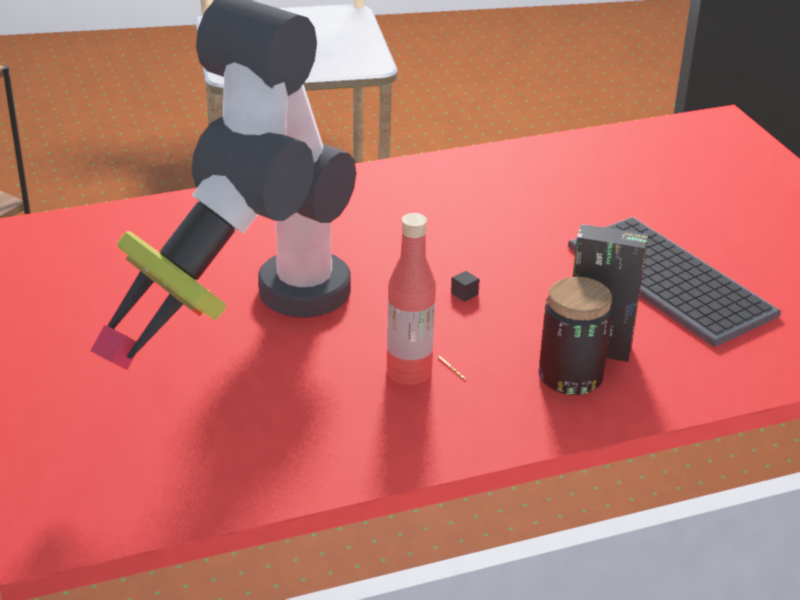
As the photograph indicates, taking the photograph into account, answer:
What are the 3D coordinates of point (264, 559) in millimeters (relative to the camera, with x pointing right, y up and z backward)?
(-248, -475, -2535)

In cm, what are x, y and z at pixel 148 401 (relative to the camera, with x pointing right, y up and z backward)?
(-31.7, -12.8, -174.7)

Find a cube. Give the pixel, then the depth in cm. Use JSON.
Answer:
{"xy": [113, 347], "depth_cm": 160.8}

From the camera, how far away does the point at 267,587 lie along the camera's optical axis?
97.58 inches

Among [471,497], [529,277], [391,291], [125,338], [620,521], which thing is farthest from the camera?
[471,497]

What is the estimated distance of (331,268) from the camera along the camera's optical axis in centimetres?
193.2

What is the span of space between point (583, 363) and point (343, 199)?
389mm

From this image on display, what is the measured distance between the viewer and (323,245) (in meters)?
1.880

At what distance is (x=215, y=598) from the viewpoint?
2.454m

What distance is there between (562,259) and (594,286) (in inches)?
11.76

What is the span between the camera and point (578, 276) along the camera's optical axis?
178.4cm

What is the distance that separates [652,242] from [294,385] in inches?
24.01

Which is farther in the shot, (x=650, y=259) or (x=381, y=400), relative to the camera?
(x=650, y=259)

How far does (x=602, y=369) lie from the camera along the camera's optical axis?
1771 mm

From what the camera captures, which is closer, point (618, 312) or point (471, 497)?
point (618, 312)

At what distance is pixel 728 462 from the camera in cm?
278.6

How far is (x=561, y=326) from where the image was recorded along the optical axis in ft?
5.636

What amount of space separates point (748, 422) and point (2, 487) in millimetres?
920

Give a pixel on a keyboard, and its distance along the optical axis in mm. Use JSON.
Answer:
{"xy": [695, 290], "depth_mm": 1951}
